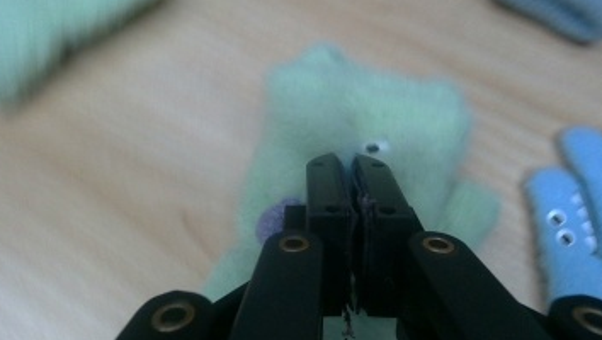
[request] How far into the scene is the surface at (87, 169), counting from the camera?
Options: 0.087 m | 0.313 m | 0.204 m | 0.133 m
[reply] 0.133 m
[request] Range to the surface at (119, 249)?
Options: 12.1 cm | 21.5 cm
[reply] 12.1 cm
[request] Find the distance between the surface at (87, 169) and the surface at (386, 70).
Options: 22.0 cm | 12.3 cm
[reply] 12.3 cm
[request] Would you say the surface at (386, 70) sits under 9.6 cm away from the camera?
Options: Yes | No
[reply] No
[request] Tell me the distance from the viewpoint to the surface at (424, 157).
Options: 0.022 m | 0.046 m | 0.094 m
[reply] 0.094 m
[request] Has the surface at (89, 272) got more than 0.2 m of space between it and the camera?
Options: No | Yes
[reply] No
